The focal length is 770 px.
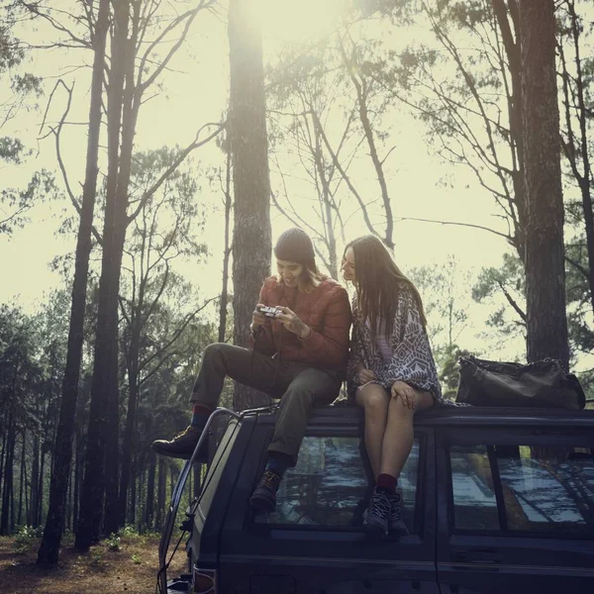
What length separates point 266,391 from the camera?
4.88m

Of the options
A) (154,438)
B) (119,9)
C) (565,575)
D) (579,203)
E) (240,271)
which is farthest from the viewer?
(154,438)

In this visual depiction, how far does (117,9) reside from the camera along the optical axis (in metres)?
15.9

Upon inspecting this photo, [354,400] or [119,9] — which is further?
[119,9]

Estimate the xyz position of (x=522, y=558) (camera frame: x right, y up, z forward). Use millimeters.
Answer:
(978, -1137, 3332)

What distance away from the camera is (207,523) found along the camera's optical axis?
3.44m

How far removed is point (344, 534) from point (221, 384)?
1.55 meters

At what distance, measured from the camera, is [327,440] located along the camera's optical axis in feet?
12.1

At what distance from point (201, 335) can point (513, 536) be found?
102 feet

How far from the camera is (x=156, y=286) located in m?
32.8

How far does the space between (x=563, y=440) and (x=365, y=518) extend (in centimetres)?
102

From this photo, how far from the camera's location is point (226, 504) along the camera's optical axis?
11.4ft

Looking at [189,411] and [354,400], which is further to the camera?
[189,411]

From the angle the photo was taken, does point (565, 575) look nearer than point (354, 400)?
Yes

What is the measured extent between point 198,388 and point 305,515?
1.36 meters

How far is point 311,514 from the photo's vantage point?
348 cm

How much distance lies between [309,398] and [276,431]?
0.30 metres

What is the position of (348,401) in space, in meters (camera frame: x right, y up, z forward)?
(0.29, -0.57, 4.21)

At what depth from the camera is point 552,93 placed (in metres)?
8.94

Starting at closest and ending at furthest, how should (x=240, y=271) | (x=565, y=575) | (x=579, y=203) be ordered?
(x=565, y=575)
(x=240, y=271)
(x=579, y=203)

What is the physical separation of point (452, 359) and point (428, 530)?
39.0 m

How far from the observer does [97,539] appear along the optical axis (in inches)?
612

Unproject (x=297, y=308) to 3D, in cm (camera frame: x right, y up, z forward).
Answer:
(0, -7, 486)
